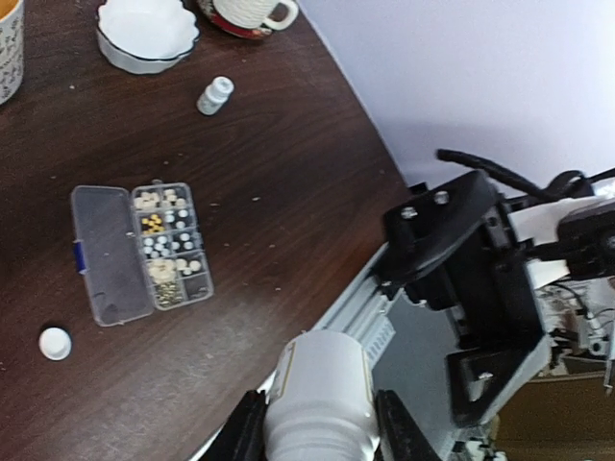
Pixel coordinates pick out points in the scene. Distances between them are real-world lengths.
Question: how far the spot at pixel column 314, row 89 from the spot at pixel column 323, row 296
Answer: 36.5 cm

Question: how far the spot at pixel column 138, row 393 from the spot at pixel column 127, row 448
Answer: 6.0 cm

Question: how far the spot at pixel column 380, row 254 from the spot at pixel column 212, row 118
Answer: 35.3 cm

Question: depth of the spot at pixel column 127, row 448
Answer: 23.5 cm

